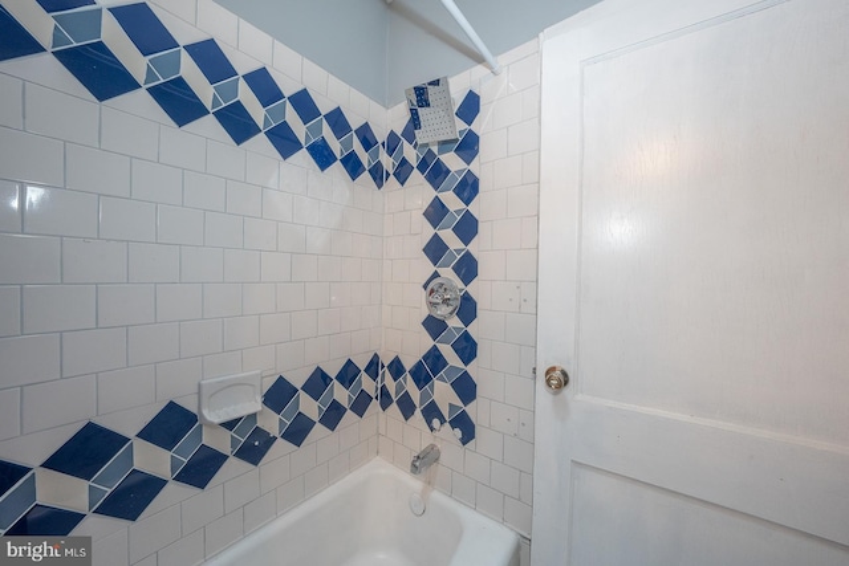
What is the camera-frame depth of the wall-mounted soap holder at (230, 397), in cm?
91.8
